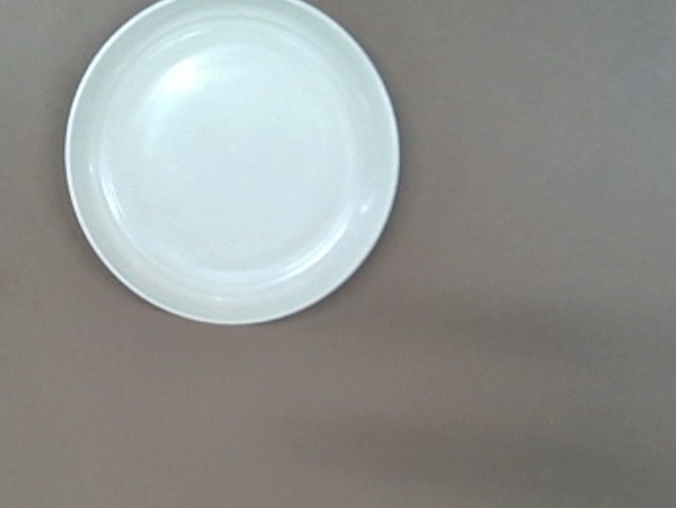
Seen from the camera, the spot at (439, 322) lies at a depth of 0.508 m.
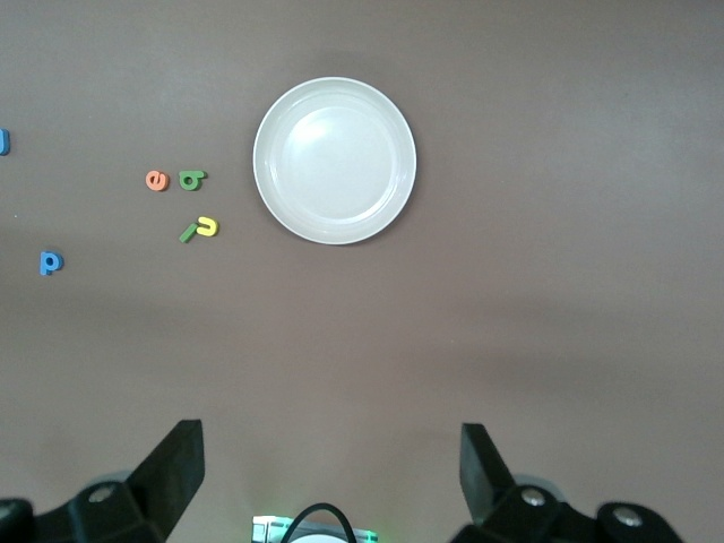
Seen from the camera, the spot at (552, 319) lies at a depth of 0.585 m.
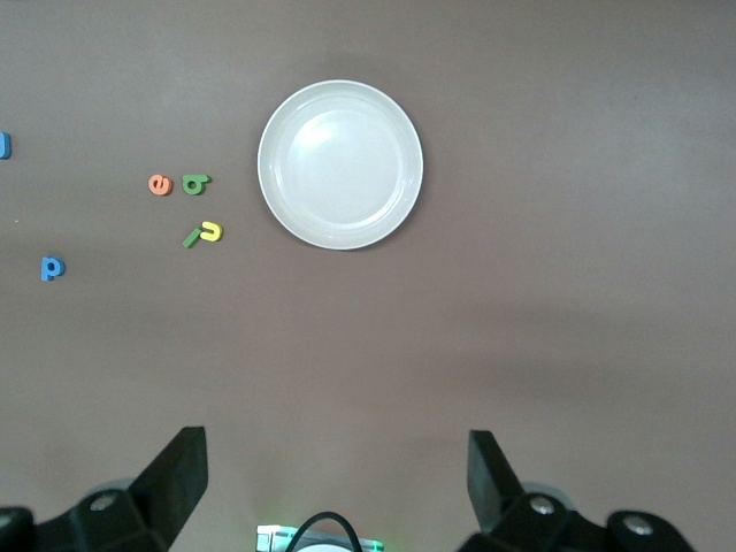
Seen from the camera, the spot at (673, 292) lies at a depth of 0.571 m.
